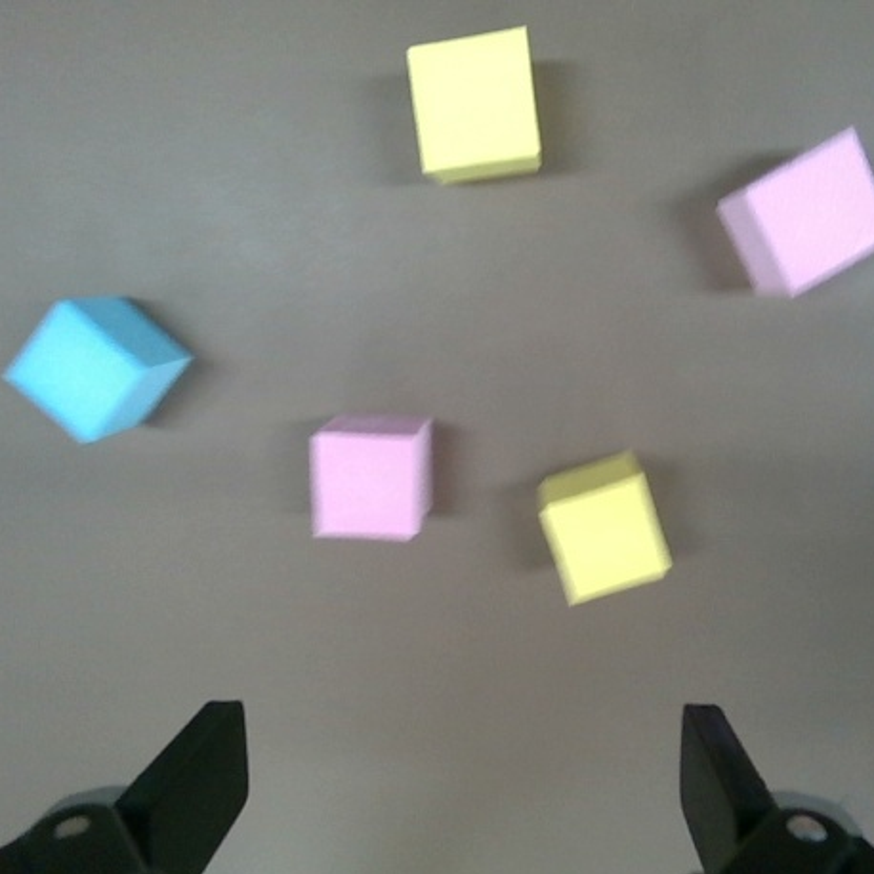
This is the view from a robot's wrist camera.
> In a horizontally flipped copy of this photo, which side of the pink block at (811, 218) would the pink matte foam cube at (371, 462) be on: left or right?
right
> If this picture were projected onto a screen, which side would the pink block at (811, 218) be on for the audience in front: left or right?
right
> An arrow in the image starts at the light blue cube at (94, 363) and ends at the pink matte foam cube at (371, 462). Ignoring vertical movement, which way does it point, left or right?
right
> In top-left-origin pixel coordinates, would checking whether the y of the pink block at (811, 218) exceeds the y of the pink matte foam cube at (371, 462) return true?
no
